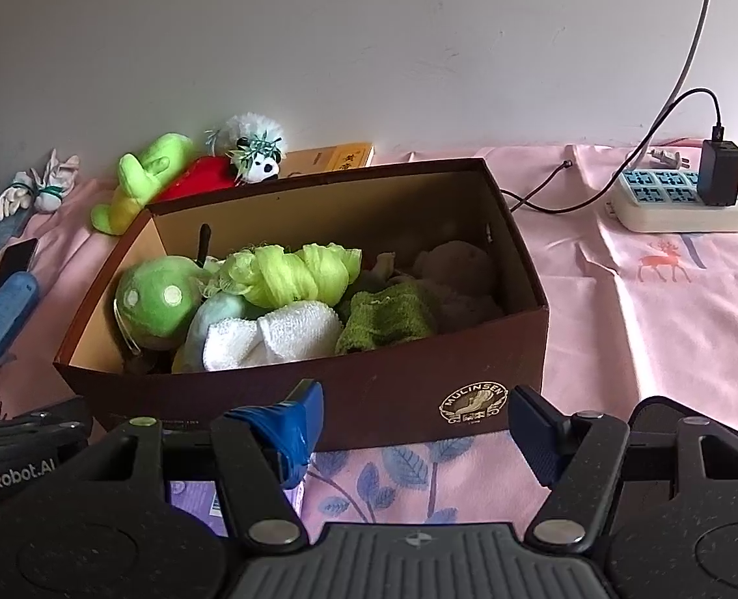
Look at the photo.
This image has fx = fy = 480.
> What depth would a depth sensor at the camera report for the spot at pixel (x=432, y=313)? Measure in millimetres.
Around 329 millimetres.
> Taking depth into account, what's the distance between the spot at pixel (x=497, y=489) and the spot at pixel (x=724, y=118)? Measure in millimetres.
Around 672 millimetres.
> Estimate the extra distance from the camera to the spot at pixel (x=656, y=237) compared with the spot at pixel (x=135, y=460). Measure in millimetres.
Around 380 millimetres.
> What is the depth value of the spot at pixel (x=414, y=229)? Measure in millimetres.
Around 456 millimetres.
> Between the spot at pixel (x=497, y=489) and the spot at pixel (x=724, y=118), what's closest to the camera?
The spot at pixel (x=497, y=489).
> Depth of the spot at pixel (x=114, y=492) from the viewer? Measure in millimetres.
Around 63 millimetres.
